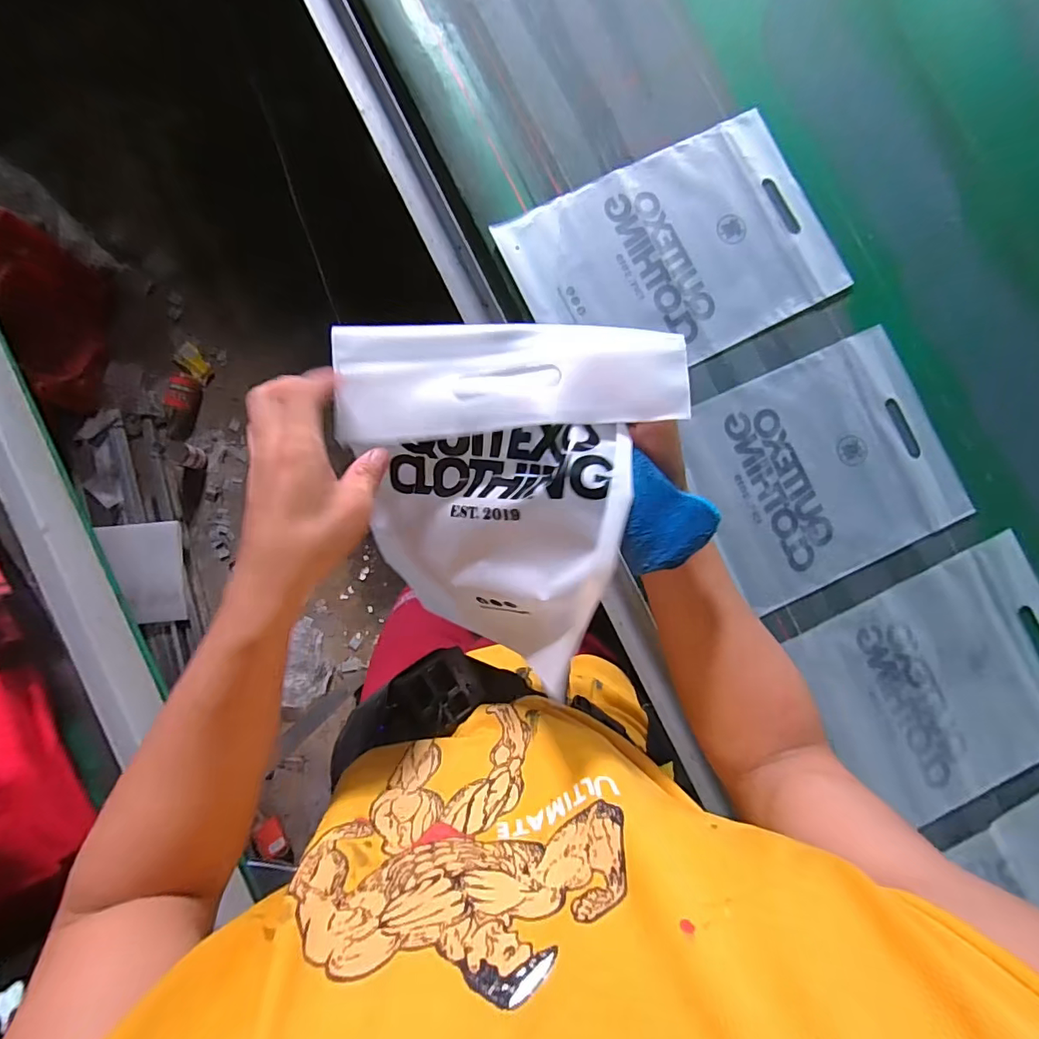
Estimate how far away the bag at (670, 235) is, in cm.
59.6
